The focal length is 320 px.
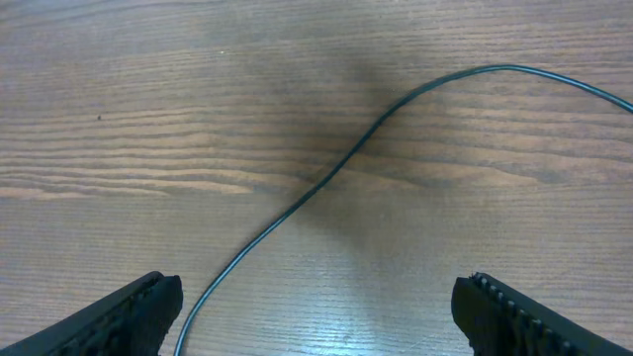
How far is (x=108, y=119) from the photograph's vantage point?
0.302 m

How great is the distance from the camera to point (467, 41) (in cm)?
26.9

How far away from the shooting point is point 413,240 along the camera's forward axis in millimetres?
239

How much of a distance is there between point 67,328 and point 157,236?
0.733 feet

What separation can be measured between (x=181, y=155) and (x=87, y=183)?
0.093m

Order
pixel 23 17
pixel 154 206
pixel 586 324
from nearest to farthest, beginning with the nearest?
pixel 586 324
pixel 154 206
pixel 23 17

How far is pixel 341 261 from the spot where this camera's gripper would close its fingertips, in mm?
152

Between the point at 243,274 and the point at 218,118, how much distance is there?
137 millimetres

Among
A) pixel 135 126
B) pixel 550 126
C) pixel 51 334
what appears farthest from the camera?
pixel 135 126

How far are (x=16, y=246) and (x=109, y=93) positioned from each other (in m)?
0.161

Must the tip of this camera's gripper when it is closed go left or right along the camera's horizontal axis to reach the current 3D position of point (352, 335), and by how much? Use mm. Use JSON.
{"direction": "right", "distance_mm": 25}

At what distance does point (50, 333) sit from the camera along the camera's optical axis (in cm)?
6.1

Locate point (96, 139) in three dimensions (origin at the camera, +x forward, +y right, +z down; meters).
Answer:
(0.299, -0.209, -0.036)

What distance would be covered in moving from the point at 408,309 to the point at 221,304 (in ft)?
0.466

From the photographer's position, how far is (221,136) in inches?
11.05

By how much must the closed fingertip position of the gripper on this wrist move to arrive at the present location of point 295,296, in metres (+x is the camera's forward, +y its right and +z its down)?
(0.147, -0.017, 0.055)

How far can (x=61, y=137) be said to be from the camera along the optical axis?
30.5 cm

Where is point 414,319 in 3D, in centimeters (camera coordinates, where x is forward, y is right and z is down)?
(22.7, 6.8, 10.0)

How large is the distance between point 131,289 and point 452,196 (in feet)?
0.720

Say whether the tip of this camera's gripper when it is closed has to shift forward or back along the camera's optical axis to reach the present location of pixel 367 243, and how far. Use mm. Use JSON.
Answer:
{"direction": "forward", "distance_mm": 148}

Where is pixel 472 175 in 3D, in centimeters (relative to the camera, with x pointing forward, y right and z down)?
(24.3, 11.7, -0.2)

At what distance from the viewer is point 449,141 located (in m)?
0.252

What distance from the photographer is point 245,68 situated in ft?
0.961

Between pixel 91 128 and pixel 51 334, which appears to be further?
pixel 91 128

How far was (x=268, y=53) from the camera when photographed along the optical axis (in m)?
0.293

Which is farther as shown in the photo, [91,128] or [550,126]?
[91,128]
